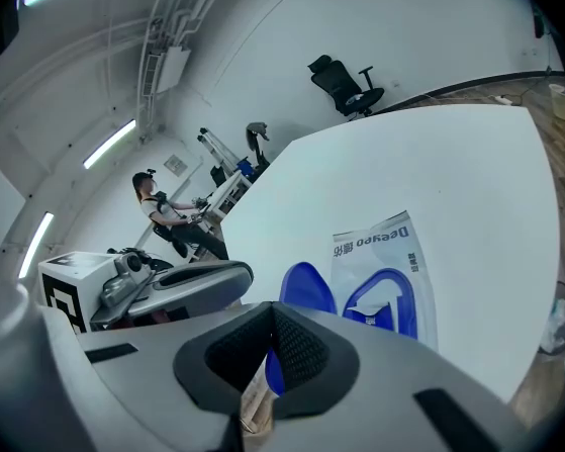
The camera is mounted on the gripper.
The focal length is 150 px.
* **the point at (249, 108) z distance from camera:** 2.32m
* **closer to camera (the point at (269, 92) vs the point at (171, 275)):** the point at (171, 275)
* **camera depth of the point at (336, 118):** 2.08m
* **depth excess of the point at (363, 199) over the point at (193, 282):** 0.13m
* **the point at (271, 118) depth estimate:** 2.39m
